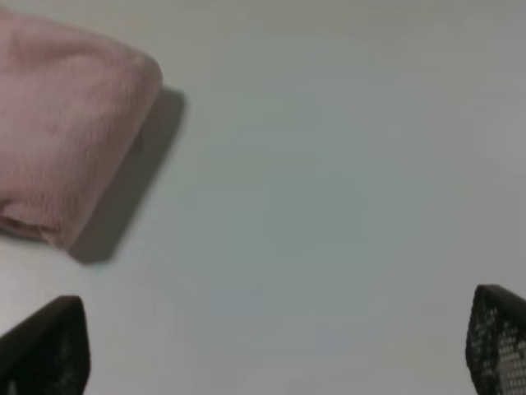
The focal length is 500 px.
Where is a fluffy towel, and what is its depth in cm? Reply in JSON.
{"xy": [79, 90], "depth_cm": 38.0}
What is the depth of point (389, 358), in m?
0.356
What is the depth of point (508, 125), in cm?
46.0
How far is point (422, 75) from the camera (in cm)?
48.2
